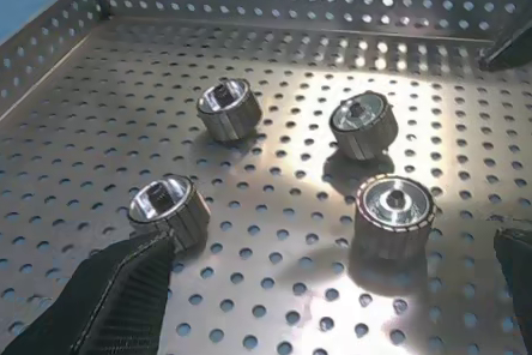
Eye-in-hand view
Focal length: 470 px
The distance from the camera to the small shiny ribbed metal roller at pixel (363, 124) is 10 inches.
